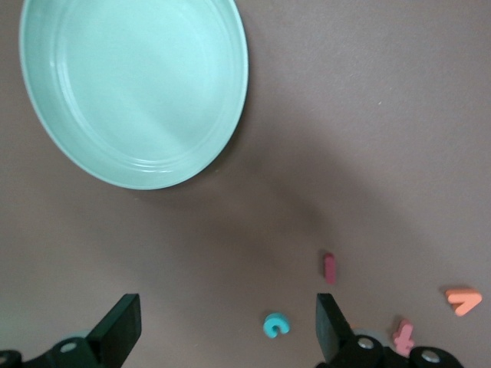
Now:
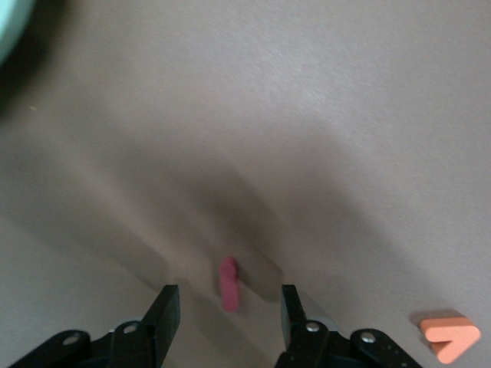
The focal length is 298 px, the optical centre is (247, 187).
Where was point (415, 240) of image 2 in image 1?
[442, 244]
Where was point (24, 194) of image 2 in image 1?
[207, 217]
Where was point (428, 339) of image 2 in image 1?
[449, 301]
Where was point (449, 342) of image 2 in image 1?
[463, 303]
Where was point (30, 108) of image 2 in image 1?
[215, 171]
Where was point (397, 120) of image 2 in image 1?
[432, 177]
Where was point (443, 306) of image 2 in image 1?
[459, 282]
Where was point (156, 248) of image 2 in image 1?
[284, 248]
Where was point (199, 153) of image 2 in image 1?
[314, 195]
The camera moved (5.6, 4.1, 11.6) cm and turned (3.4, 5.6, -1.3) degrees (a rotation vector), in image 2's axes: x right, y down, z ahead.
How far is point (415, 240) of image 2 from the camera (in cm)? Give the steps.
Same point in image 1: (442, 244)
Lens distortion: small
Corrected for the turn = (442, 244) rotated by (-3.4, -5.6, 1.3) degrees = (404, 263)
Disparity in y = 263 − 240 = 23 px
Pixels from centre = 263 − 187 = 76 px
Depth = (focal length × move down − pixels from centre × move ahead) ÷ disparity = (298 × 4.1 − 76 × 11.6) ÷ 23 = (1221.8 − 881.6) ÷ 23 = 340.2 ÷ 23 = 14.8 cm
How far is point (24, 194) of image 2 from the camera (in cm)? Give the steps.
Same point in image 1: (207, 217)
Lens distortion: small
Corrected for the turn = (207, 217) rotated by (-3.4, -5.6, 1.3) degrees = (176, 234)
Disparity in x = 176 − 24 = 152 px
Pixels from centre = 176 − 247 = -71 px
Depth = (focal length × move right − pixels from centre × move ahead) ÷ disparity = (298 × 5.6 − (-71) × 11.6) ÷ 152 = (1668.8 − (-823.6)) ÷ 152 = 2492.4 ÷ 152 = 16.4 cm
